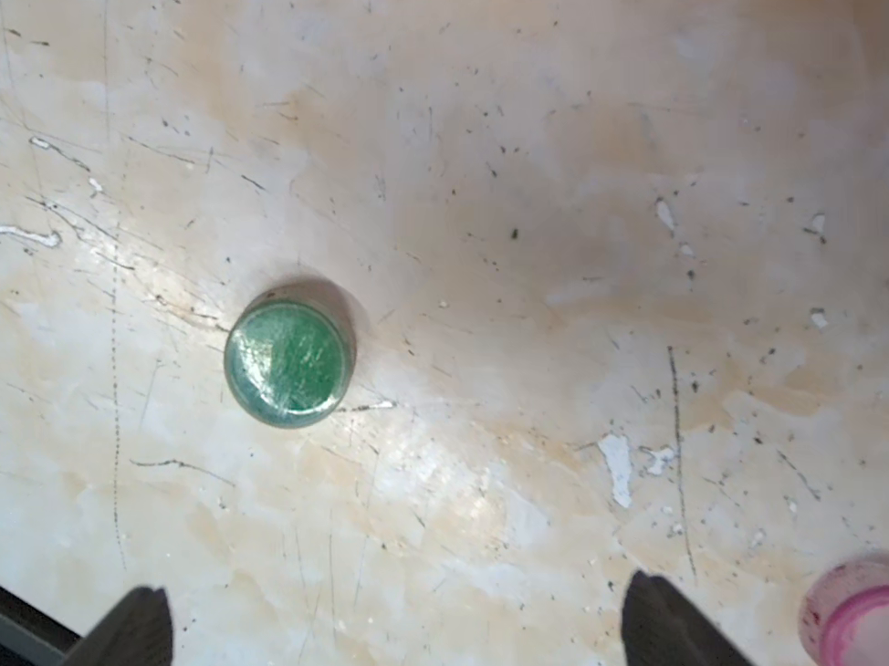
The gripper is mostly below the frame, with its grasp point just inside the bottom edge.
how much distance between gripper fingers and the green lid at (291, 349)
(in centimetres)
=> 7.4cm.
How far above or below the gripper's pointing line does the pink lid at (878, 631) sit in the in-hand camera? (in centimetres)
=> 7.2cm down.
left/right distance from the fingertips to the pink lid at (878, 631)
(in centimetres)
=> 13.3cm to the right.
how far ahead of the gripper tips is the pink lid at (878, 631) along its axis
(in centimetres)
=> 4.8cm.
